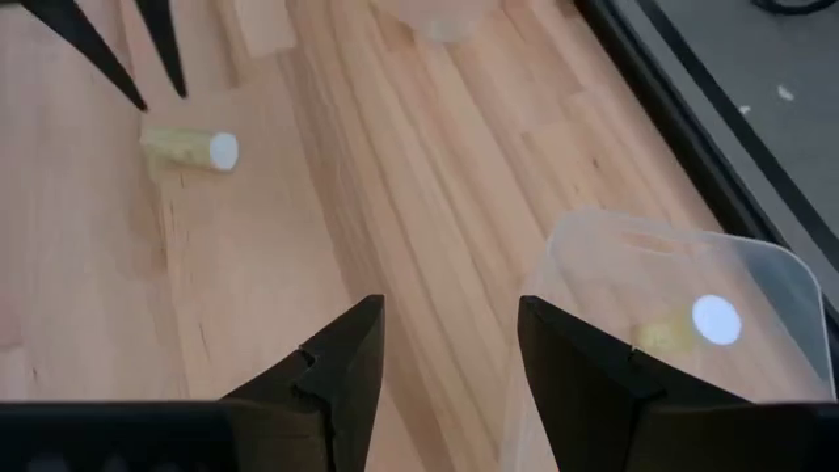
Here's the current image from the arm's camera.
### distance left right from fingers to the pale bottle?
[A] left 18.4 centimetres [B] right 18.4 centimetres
A

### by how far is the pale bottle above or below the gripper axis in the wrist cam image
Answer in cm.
Up 0.6 centimetres

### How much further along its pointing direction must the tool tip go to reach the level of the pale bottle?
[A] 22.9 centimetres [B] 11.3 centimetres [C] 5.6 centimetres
A

